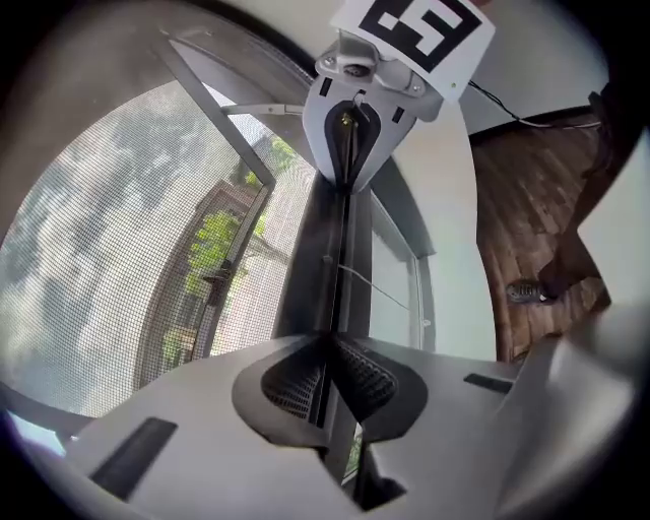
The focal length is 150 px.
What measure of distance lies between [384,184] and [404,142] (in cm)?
16.7

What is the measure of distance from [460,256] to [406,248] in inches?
12.23

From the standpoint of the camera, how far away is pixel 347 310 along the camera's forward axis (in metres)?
0.12

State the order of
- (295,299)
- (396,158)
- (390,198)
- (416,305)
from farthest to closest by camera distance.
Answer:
(416,305), (390,198), (396,158), (295,299)

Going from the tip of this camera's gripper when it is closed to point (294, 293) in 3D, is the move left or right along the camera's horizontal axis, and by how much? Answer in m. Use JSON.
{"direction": "left", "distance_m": 0.029}

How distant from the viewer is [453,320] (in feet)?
2.00

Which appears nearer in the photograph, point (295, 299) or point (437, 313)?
point (295, 299)

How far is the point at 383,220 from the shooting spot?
0.67 metres

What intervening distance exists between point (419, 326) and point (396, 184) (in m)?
0.75

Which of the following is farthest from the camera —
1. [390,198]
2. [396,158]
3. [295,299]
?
[390,198]

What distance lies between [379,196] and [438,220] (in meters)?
0.32

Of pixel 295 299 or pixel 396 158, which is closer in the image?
pixel 295 299

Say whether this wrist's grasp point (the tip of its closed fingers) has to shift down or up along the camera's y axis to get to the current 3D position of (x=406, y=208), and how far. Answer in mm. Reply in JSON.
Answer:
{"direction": "up", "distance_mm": 269}

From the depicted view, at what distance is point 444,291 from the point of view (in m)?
0.70

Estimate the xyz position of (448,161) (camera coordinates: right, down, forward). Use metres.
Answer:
(0.409, -0.321, 0.373)

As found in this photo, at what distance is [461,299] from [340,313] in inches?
33.94

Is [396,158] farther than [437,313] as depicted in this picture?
No

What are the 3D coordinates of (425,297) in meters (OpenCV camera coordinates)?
(0.573, 0.216, 0.769)

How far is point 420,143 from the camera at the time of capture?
35.4cm

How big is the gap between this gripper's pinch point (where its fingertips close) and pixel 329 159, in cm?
14.4

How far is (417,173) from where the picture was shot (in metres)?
0.44

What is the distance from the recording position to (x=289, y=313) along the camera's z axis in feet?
0.33

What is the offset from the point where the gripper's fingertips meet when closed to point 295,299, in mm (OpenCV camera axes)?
(-29, -25, -5)

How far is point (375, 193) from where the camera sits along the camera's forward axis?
559 millimetres

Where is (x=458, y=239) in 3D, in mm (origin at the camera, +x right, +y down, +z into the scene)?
(719, -107, 665)

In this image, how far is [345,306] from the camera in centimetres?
11.6

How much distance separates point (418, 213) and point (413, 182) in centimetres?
17.0
